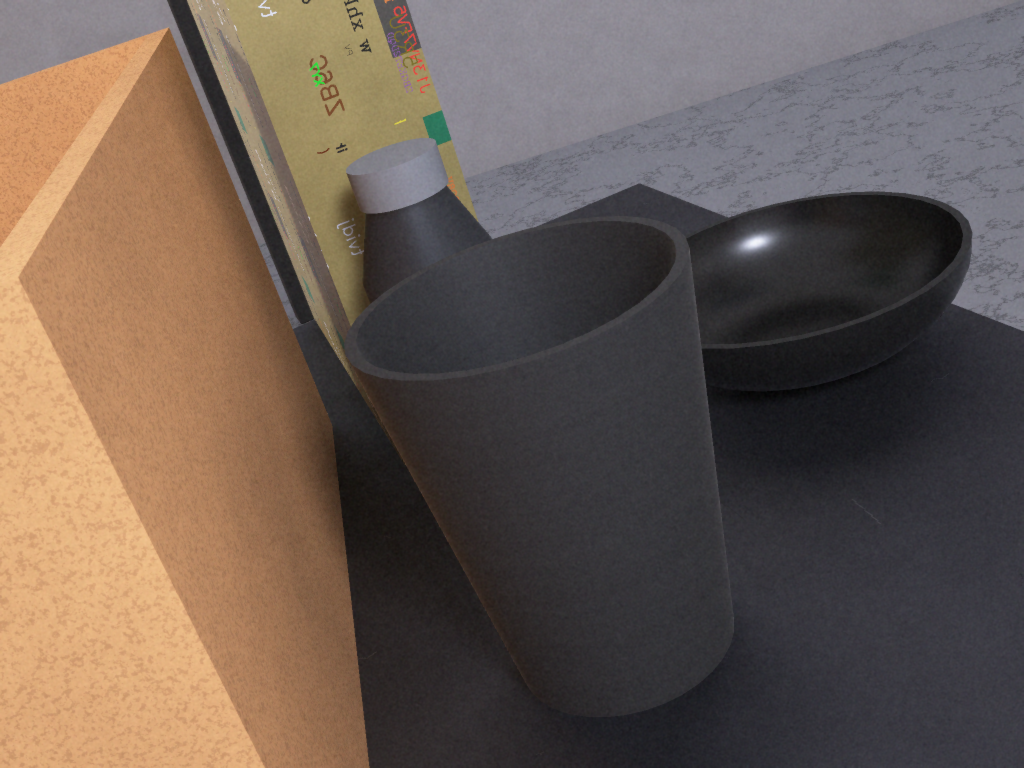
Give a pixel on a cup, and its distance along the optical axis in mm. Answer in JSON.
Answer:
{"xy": [565, 451], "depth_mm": 273}

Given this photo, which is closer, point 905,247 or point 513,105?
point 905,247

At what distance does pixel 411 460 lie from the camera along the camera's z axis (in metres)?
0.293

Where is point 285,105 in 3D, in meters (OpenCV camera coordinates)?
(-0.075, -0.092, 0.416)

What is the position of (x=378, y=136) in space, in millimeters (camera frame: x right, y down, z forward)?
(-46, -84, 429)

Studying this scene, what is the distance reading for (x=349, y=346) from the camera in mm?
298

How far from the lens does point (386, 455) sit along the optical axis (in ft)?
1.596

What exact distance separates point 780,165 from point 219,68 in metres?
2.813

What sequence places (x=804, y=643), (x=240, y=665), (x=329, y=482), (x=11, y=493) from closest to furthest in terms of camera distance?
(x=11, y=493) → (x=240, y=665) → (x=804, y=643) → (x=329, y=482)

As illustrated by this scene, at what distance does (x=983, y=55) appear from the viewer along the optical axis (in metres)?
3.528

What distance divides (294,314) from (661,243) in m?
3.068

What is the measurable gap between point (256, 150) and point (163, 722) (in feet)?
1.211

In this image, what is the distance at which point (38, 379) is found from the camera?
19.0cm

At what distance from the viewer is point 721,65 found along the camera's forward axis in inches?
154.05

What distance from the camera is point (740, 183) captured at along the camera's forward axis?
3.185m

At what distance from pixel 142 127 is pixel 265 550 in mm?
119

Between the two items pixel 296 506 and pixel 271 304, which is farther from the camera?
pixel 271 304

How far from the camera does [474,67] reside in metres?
3.852
